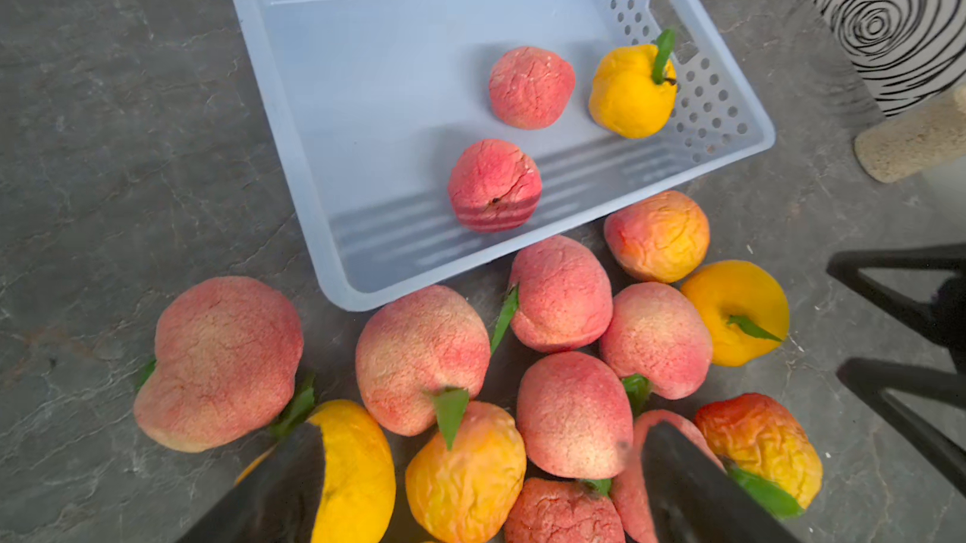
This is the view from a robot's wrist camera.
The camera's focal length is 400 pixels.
Prompt: Checking alignment with the pink peach at pixel (562, 316): does the arm go left or right?
Response: Going by the photo, right.

Prompt: Checking alignment with the red peach at pixel (217, 388): does the arm go left or right?
Response: It's left for the red peach at pixel (217, 388).

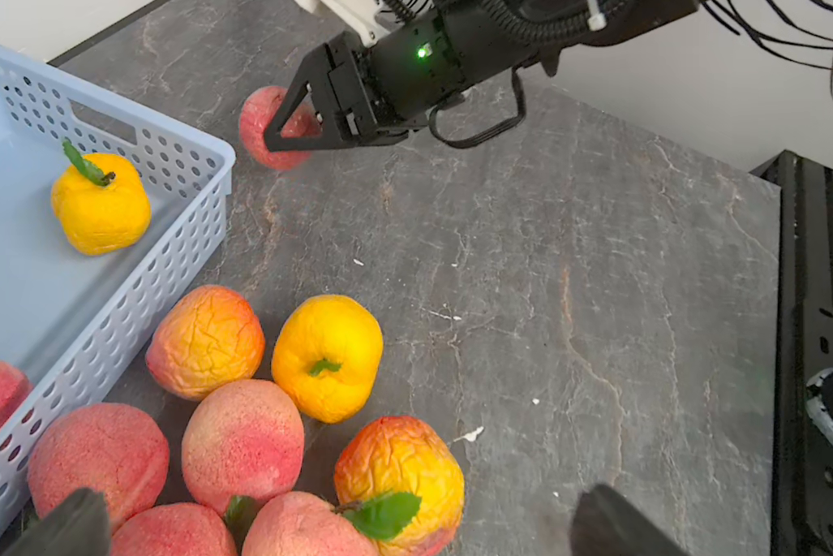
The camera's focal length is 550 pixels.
Prompt: Checking alignment with the pink peach at pixel (102, 448): does the arm go left or right?
Response: Going by the photo, left.

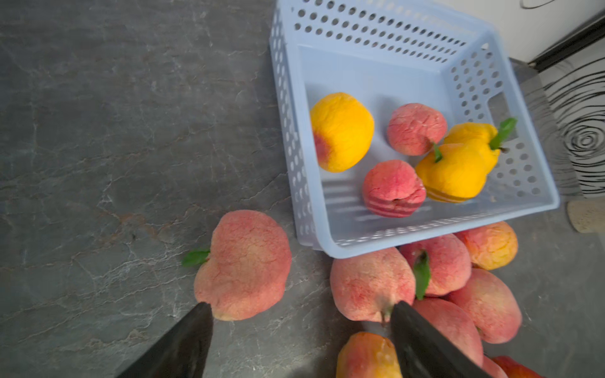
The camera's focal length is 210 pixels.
Prompt: Checking alignment with the red peach at pixel (242, 274): does the arm go left or right?
Response: Going by the photo, left.

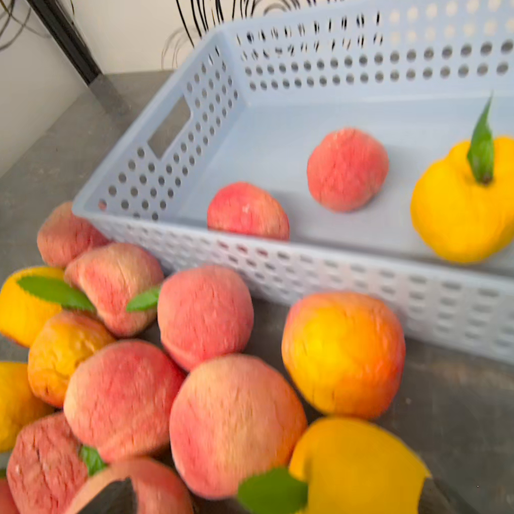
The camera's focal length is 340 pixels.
Prompt: Checking alignment with the pink peach at pixel (204, 298): does the arm go left or right?
Response: Going by the photo, left.

